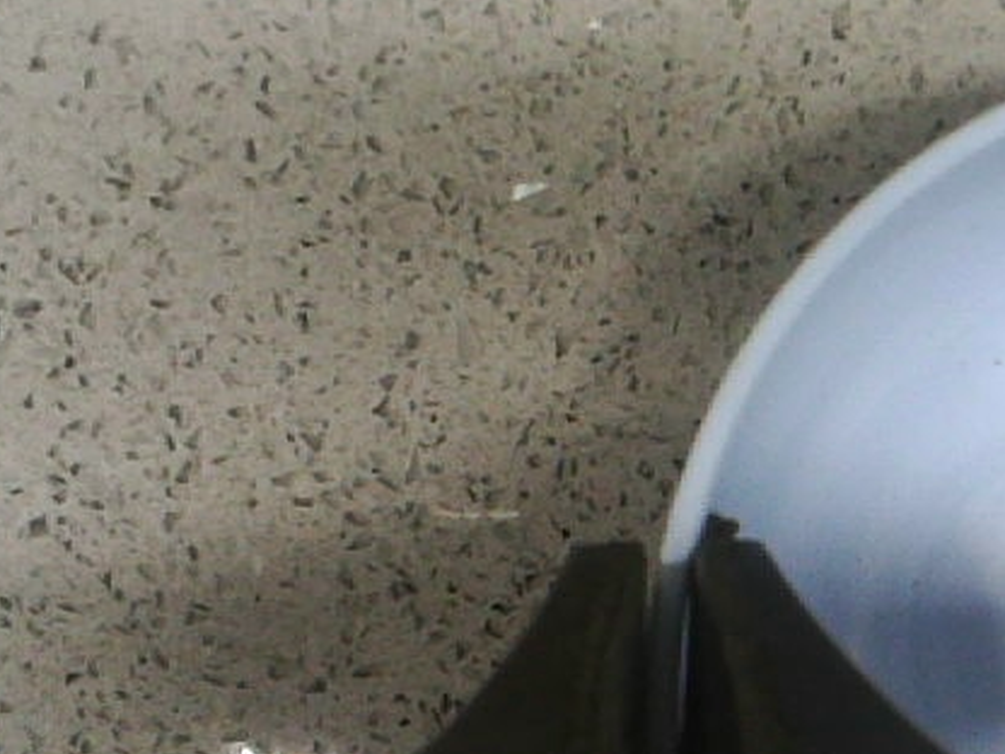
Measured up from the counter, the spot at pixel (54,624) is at 0.0 cm.
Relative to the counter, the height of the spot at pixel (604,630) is 6.8 cm.
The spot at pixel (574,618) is 6.5 cm above the counter.
